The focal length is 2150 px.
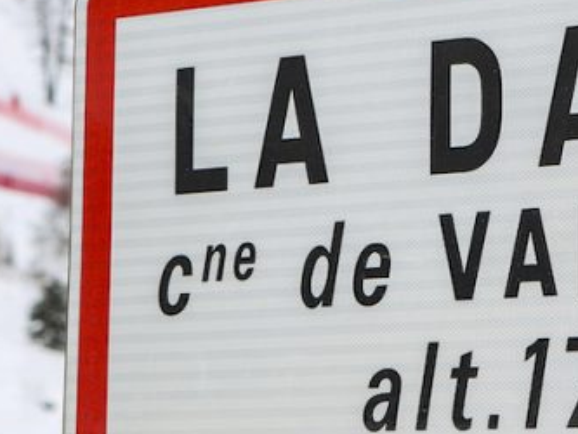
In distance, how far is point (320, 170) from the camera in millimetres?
2043

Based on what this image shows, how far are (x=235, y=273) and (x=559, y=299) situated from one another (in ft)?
1.21

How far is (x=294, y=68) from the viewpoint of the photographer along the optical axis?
210 centimetres

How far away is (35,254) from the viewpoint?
45.1m

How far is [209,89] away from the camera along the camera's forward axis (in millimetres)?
2162

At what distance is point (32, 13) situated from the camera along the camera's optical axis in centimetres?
6446

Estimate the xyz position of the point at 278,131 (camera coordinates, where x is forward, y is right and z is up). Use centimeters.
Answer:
(209, -1, 8)

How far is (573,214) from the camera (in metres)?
1.85

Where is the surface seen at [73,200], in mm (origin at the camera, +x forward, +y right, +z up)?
(2225, -220, 17)

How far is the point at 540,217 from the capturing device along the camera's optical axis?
1869 millimetres

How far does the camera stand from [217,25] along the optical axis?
2.18 m

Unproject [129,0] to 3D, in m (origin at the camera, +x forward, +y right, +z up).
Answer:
(2.27, -0.17, 0.23)

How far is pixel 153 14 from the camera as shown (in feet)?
7.34
